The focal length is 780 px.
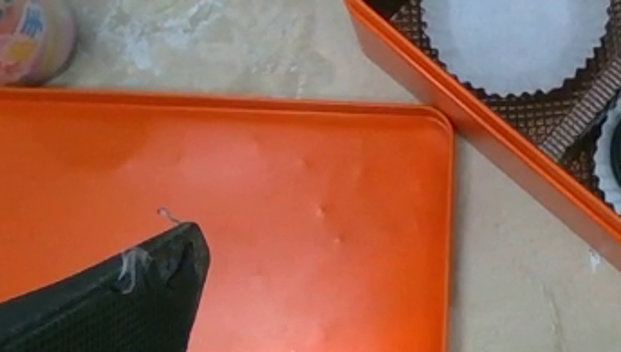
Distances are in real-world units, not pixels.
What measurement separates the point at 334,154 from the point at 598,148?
113 millimetres

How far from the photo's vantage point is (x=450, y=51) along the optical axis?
322 millimetres

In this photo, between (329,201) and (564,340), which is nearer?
(564,340)

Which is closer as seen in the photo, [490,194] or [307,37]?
[490,194]

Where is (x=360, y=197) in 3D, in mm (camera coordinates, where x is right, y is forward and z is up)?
(22, 336, -9)

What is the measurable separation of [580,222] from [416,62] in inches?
3.49

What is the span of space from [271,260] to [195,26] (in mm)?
114

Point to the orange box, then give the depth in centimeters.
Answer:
(497, 134), 27.9 centimeters

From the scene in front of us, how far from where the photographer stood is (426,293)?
32.2cm

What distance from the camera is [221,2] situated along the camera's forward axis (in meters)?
0.370

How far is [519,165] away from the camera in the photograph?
11.29 inches

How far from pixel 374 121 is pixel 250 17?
0.078m

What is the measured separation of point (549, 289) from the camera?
31.2 centimetres

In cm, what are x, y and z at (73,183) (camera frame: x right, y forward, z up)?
(-9.7, 36.3, -0.2)

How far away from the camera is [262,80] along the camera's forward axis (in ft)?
1.174

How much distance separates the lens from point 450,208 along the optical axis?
1.043ft

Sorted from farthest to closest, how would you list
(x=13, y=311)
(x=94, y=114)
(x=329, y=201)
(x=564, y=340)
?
(x=94, y=114) > (x=329, y=201) > (x=564, y=340) > (x=13, y=311)

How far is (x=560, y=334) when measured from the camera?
0.308m
